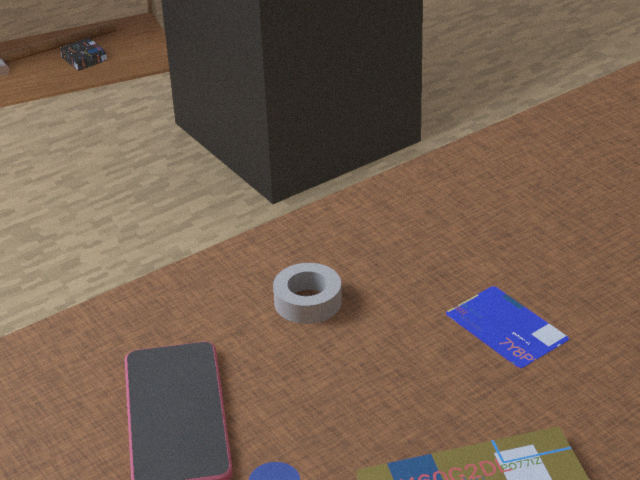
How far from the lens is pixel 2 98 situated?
2937mm

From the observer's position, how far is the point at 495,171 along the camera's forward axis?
48.58 inches

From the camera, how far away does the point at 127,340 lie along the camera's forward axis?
3.485 ft

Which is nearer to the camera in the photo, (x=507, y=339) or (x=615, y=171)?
(x=507, y=339)

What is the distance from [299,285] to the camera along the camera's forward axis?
1.101 metres

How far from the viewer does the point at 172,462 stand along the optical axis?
0.944 metres

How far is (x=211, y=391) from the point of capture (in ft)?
3.282

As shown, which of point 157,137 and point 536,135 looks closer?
point 536,135

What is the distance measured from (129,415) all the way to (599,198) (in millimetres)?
471

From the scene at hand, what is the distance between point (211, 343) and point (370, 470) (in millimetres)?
183

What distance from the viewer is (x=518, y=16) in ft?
10.420

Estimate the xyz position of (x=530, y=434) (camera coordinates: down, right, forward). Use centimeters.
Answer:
(13.8, 14.9, 95.3)

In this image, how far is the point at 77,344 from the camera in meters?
1.060

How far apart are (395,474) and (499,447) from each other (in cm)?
7.8

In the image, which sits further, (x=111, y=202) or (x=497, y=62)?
(x=497, y=62)

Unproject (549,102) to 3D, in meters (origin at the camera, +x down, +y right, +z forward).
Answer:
(-0.136, 0.227, 1.327)

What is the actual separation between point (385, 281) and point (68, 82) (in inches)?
79.02

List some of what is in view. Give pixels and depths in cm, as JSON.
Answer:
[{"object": "card", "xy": [507, 326], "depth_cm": 105.9}]
